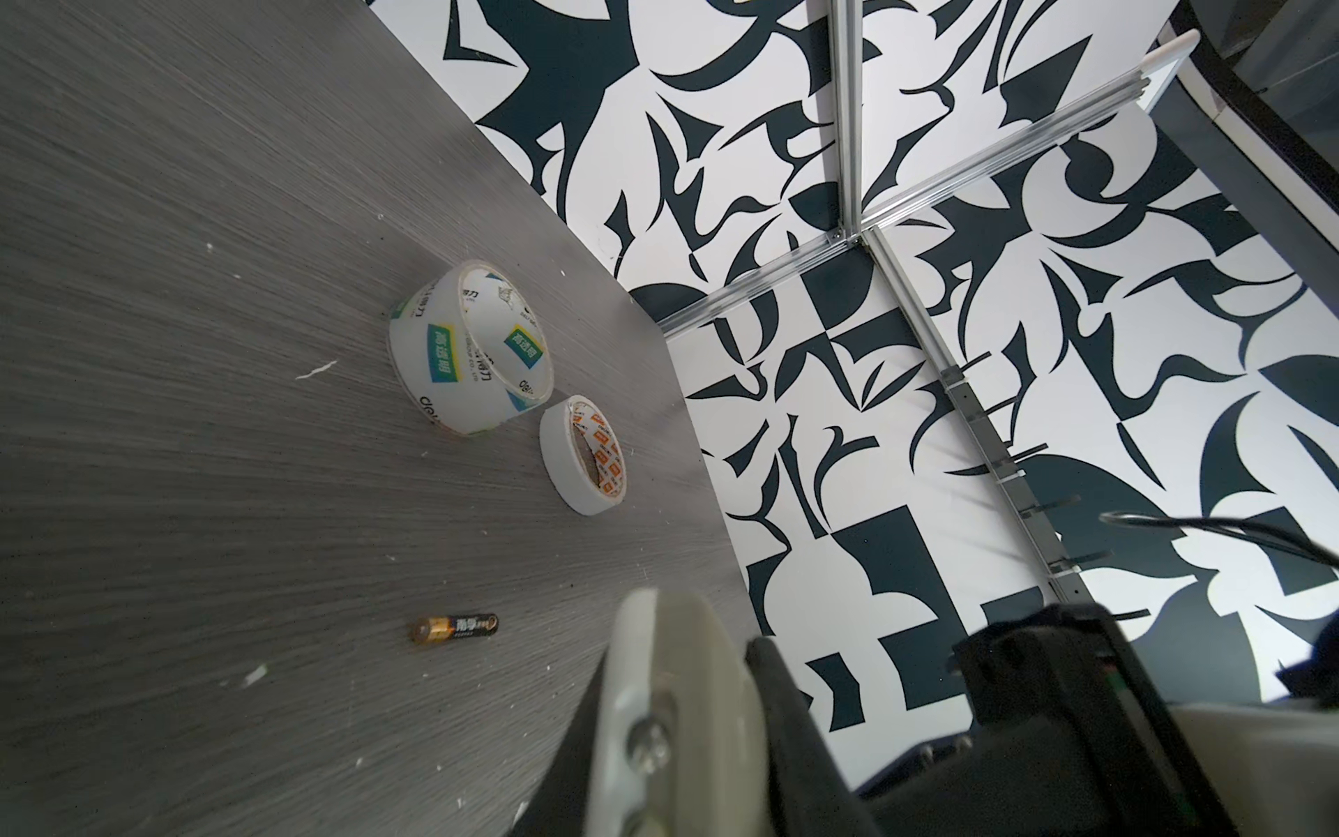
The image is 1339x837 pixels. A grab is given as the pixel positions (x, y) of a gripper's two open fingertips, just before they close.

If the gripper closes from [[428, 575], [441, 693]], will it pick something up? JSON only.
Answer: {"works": true}

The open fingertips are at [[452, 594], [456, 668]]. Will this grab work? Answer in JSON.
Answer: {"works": true}

